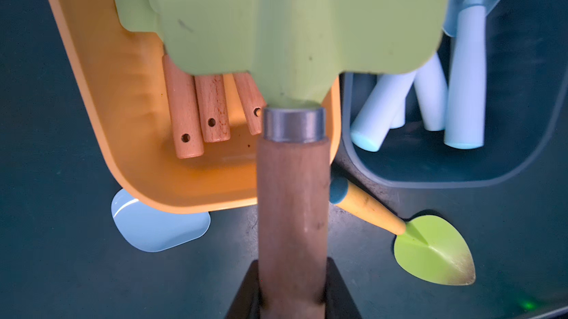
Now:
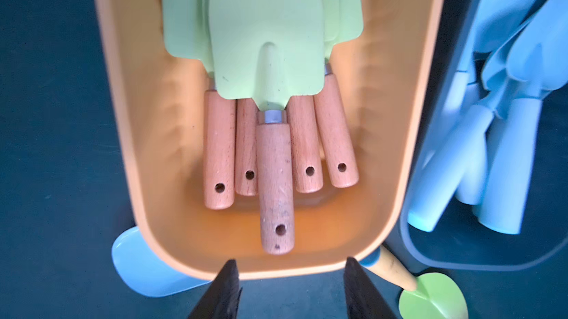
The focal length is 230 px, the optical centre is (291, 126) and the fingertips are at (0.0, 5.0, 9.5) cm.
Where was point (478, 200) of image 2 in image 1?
[442, 123]
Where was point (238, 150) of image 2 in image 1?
[199, 104]
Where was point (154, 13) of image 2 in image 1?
out of view
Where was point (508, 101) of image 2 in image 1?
[456, 16]
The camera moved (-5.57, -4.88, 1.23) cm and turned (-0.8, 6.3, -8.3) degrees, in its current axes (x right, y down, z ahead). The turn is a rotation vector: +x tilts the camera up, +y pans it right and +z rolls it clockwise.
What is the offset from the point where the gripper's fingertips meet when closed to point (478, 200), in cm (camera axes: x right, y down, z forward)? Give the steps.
Same point in image 1: (442, 123)
Lens distortion: small
Corrected for the turn = (442, 123) rotated by (0.8, -6.3, 8.3) degrees = (407, 139)
Parallax in x = 407 − 478 = -71 px
Pixels from centre = 407 − 291 = 116 px
Depth = (focal length × move right − pixels from centre × move ahead) / parallax = (230 × (-5.57) − 116 × 1.23) / (-71) = (-1281.1 − 142.68) / (-71) = -1423.78 / (-71) = 20.1 cm
Right of the camera ≈ 16.5 cm
Down from the camera ≈ 6.0 cm
From the fingertips = (right, down, depth) − fingertips = (16.5, 6.0, 20.1) − (0.0, 5.0, 9.5) = (16.5, 1.0, 10.6) cm
Would closing now pinch that exact spot? no
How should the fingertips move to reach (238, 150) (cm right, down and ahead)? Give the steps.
Same point in image 1: (199, 104)
Lens distortion: small
Corrected for the turn = (199, 104) rotated by (0.8, -6.3, 8.3) degrees = (173, 84)
Parallax in y = 84 − 150 = -66 px
Pixels from centre = 84 − 126 = -42 px
Depth = (focal length × move down − pixels from centre × move ahead) / parallax = (230 × (-4.88) − (-42) × 1.23) / (-66) = (-1122.4 − (-51.66)) / (-66) = -1070.74 / (-66) = 16.2 cm
Right of the camera = (x − centre x) × depth / focal length = (238 − 291) × 16.2 / 230 = -3.7 cm
Down from the camera = (y − centre y) × depth / focal length = (150 − 126) × 16.2 / 230 = 1.7 cm
From the fingertips = (right, down, depth) − fingertips = (-3.7, 1.7, 16.2) − (0.0, 5.0, 9.5) = (-3.7, -3.3, 6.7) cm
Would closing now pinch that exact spot? no
